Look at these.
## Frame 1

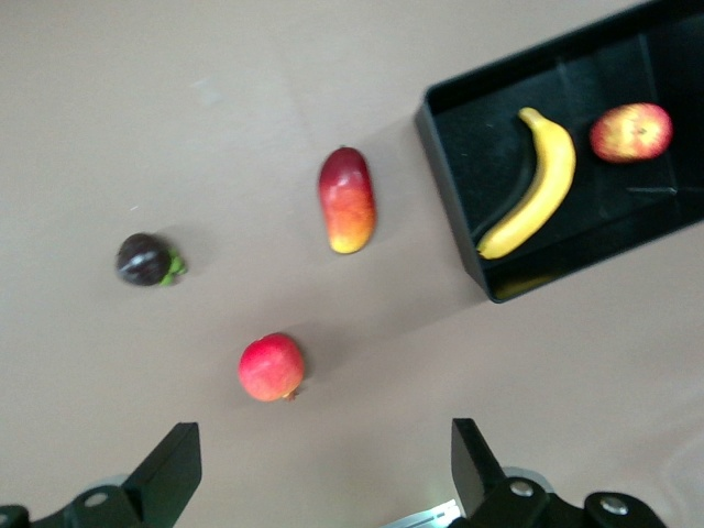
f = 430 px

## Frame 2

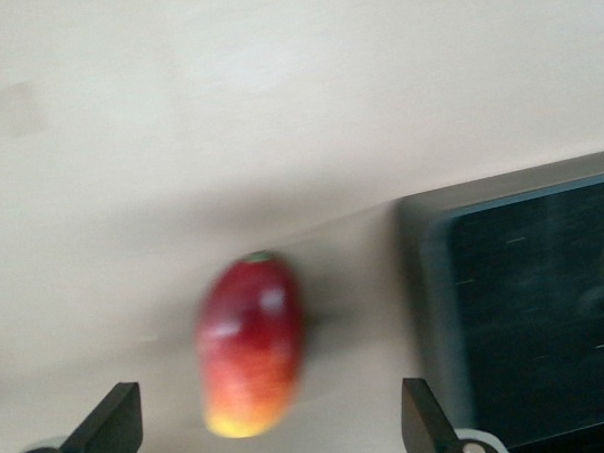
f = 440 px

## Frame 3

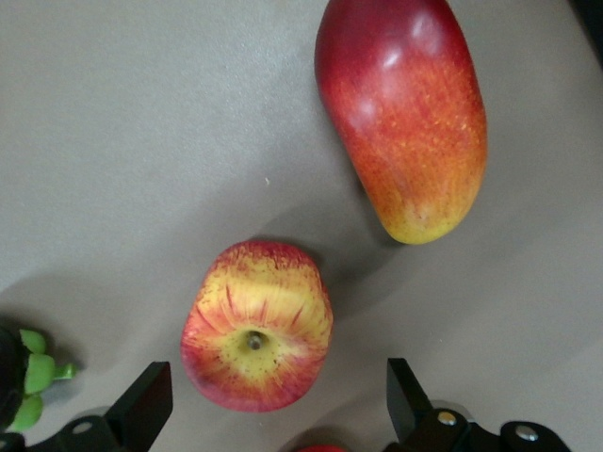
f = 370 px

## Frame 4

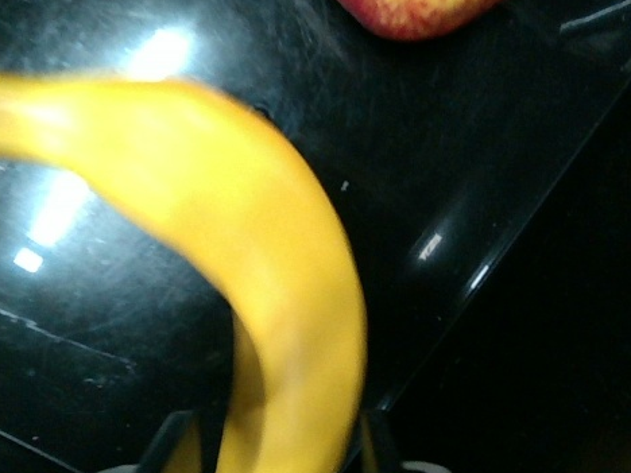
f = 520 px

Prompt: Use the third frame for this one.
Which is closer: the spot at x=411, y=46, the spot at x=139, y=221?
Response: spot at x=411, y=46

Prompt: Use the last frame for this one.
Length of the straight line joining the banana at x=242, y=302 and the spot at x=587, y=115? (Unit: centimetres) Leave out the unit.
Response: 16.1

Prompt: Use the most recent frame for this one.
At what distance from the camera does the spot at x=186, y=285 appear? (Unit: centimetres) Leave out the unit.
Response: 19.5

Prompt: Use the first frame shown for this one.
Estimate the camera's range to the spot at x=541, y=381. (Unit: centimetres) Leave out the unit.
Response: 60.1

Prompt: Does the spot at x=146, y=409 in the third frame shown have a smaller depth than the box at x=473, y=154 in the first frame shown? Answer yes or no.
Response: Yes.

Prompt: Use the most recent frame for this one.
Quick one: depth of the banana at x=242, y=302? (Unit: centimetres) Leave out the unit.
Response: 13.6

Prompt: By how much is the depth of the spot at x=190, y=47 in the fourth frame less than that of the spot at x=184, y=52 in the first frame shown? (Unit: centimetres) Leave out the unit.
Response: 30.1

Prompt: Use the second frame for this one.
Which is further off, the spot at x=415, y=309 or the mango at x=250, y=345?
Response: spot at x=415, y=309

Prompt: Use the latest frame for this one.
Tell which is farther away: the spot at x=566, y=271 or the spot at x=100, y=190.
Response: spot at x=566, y=271

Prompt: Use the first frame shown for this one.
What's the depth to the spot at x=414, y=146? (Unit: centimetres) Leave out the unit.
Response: 52.7

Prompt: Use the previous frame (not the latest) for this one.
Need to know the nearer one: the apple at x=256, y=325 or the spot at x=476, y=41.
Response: apple at x=256, y=325

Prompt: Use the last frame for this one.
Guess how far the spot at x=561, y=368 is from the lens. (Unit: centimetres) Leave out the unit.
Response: 15.7

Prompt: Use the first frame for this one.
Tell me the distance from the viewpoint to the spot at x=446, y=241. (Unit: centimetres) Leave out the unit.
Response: 55.4

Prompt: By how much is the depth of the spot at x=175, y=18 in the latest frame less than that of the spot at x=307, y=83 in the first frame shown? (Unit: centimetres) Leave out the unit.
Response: 32.2

